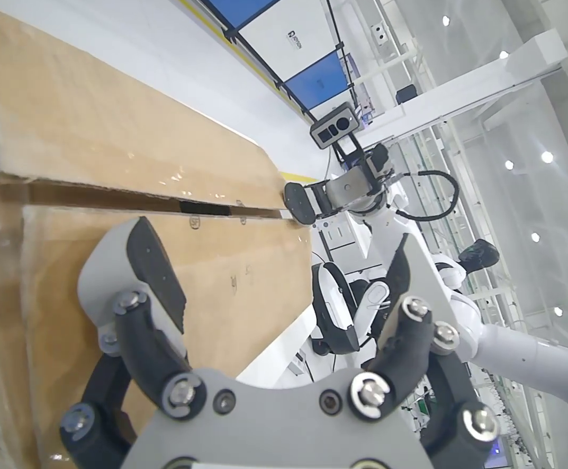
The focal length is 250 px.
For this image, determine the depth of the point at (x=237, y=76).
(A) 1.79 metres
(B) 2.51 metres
(B)

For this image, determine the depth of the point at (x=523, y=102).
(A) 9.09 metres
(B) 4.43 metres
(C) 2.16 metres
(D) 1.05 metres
(B)

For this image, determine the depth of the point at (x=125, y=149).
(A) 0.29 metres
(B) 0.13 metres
(B)

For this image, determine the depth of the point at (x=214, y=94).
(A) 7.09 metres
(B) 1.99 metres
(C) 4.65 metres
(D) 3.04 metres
(B)

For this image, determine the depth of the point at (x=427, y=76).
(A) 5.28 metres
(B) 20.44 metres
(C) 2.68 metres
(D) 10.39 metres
(A)

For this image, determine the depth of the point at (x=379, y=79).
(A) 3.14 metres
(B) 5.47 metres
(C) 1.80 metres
(B)

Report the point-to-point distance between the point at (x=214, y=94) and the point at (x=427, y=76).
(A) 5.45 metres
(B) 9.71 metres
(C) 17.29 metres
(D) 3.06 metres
(A)

